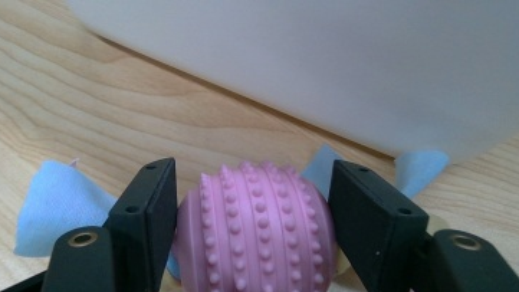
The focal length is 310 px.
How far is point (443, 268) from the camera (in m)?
0.061
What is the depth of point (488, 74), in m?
0.094
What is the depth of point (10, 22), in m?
0.207
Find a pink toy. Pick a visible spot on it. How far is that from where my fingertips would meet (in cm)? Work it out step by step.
Where the fingertips would meet: pixel (252, 190), depth ≈ 11.2 cm
Pink toy: pixel (255, 245), depth ≈ 8.5 cm
Forward = object depth - fingertip depth = 8.5 - 11.2 = -2.7 cm
Right of the fingertips ≈ -0.1 cm
Down from the fingertips ≈ 1.3 cm
Straight-line distance = √(forward² + right² + down²) = √((-2.7)² + (-0.1)² + 1.3²) = 3.0 cm
